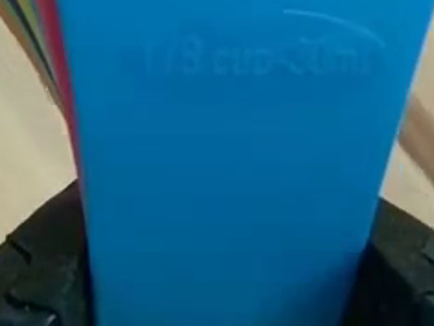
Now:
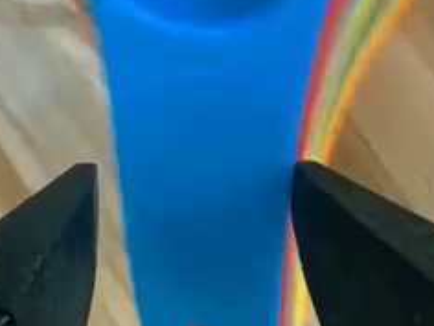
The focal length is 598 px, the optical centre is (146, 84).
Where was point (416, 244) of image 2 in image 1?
on the gripper
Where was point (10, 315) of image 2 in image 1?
on the gripper
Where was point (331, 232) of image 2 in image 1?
on the gripper
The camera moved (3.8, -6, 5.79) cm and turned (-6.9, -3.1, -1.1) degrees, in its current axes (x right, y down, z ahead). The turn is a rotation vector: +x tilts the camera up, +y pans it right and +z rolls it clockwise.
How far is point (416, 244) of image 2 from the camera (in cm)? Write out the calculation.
Match in image 1: it moves with the camera, so can't triangulate
Depth: about 7.3 cm
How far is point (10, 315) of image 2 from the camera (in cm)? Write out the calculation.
Match in image 1: it moves with the camera, so can't triangulate
Depth: about 5.6 cm
